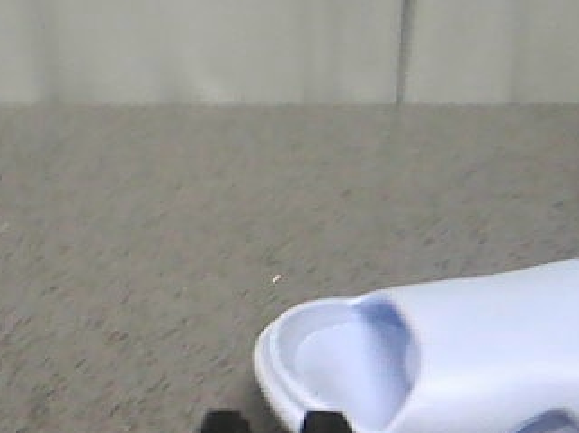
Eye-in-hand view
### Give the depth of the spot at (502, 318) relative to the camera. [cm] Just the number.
29.2

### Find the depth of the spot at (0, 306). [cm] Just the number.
37.1

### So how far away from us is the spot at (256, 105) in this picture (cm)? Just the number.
63.4

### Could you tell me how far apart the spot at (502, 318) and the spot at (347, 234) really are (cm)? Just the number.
17.5

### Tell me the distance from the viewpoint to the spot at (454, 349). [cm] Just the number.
27.9

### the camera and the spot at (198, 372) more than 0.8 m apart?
no

